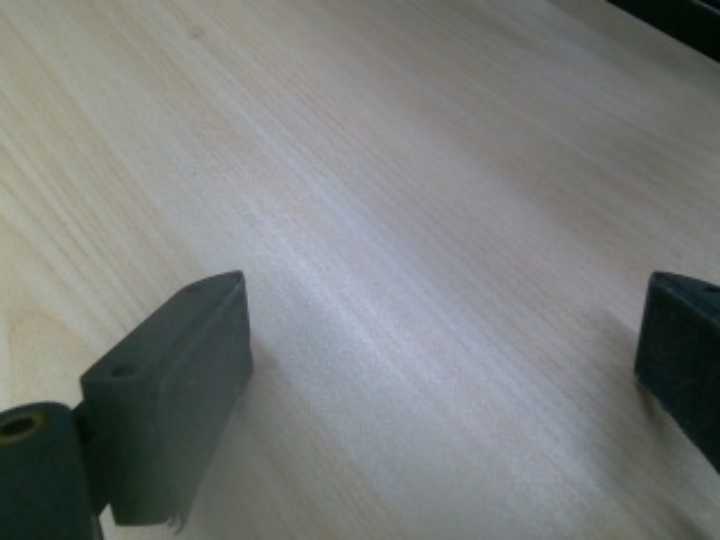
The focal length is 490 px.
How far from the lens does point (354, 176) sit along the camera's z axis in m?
0.128

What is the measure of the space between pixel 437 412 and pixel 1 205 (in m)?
0.121

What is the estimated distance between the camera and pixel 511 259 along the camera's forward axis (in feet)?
0.367

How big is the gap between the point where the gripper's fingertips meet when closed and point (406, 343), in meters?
0.014

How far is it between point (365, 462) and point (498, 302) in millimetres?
44

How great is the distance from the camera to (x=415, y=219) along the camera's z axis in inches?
4.71

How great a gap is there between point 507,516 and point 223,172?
0.342ft

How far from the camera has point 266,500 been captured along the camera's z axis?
9.3cm

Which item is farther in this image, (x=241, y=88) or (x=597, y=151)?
(x=241, y=88)

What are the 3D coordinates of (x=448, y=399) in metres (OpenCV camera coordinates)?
(0.018, 0.026, 0.098)

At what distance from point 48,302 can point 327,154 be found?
7.5 cm

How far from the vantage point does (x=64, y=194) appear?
132 millimetres

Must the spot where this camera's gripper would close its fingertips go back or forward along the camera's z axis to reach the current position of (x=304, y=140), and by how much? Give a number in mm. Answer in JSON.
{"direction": "forward", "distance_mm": 24}

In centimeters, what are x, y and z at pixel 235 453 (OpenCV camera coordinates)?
(-2.4, 3.6, 9.7)

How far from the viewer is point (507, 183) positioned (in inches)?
4.83

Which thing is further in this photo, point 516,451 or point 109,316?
point 109,316

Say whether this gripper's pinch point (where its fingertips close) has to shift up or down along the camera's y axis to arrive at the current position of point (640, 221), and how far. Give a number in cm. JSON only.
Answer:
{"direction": "up", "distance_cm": 1.8}

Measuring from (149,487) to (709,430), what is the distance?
3.11 inches

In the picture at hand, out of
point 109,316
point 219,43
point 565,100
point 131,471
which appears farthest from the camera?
point 219,43

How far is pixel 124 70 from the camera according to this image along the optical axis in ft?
0.505

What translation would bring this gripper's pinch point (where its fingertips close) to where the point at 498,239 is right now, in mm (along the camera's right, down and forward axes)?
(15, -14, 4)

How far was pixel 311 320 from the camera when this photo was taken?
0.359ft

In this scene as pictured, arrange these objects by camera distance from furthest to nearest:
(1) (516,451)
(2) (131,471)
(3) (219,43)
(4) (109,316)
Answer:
(3) (219,43) > (4) (109,316) > (1) (516,451) > (2) (131,471)

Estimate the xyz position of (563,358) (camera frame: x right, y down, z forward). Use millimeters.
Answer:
(43, 19, 100)

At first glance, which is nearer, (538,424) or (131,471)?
(131,471)

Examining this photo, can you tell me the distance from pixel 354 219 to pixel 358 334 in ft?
0.099

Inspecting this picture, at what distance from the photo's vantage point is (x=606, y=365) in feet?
0.322
